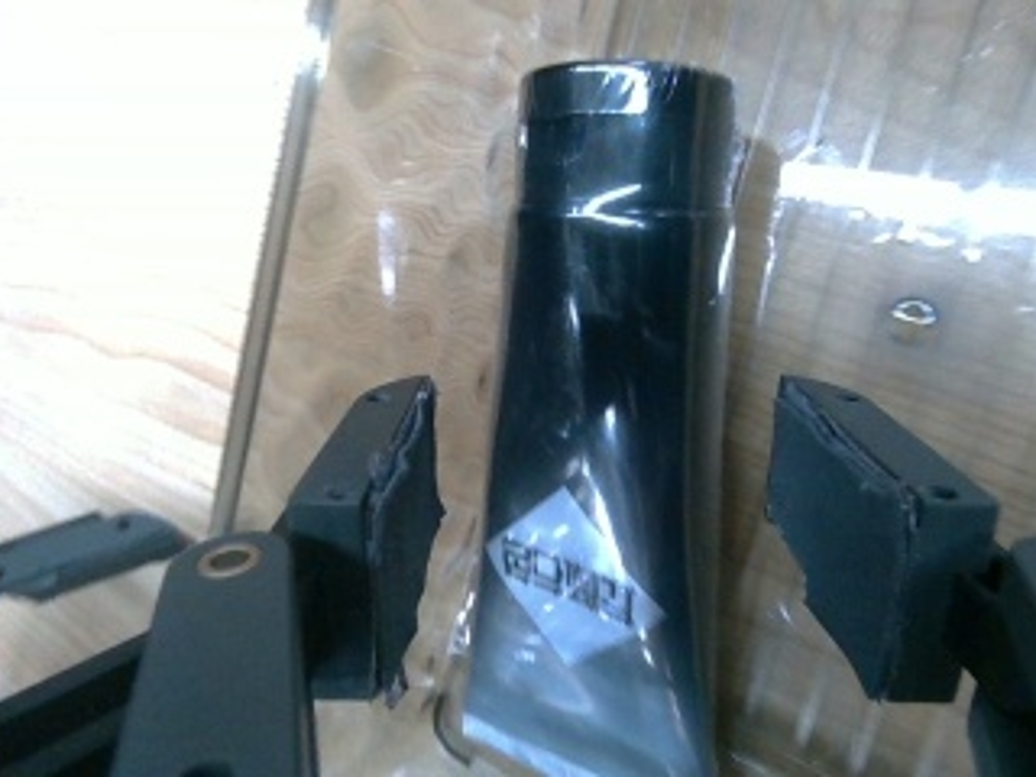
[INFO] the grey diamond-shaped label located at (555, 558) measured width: 1.1 in
